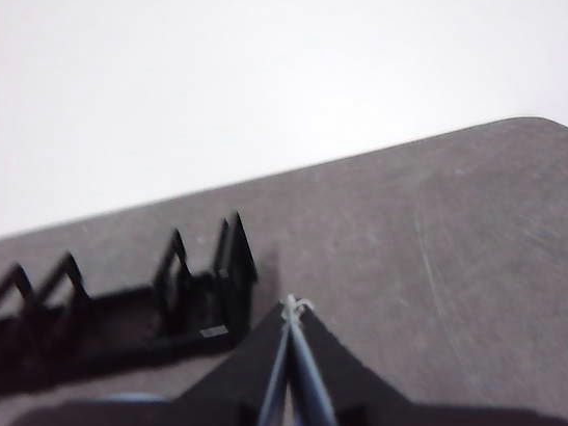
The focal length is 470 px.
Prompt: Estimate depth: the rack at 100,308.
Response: 50.1 cm

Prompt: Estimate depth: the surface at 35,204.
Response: 78.8 cm

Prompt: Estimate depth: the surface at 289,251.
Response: 53.8 cm

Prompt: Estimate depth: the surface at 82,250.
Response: 68.7 cm

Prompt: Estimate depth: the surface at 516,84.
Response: 72.2 cm

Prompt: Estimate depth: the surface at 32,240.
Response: 77.1 cm

